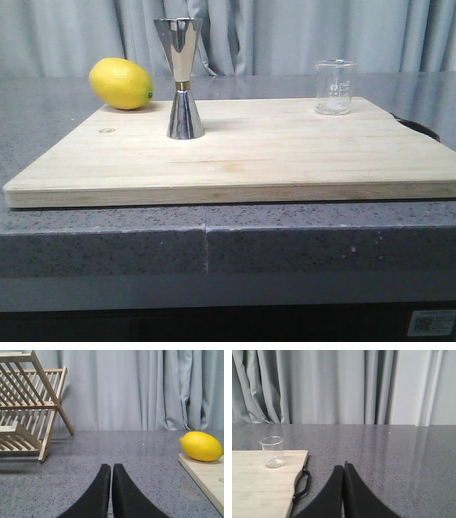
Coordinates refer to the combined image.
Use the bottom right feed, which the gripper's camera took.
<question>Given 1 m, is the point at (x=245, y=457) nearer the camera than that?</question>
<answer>yes</answer>
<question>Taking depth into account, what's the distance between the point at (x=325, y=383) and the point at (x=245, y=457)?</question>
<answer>445 mm or so.</answer>
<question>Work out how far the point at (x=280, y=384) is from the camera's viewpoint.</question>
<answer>Roughly 729 mm from the viewpoint.</answer>
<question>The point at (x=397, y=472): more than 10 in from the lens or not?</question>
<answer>yes</answer>
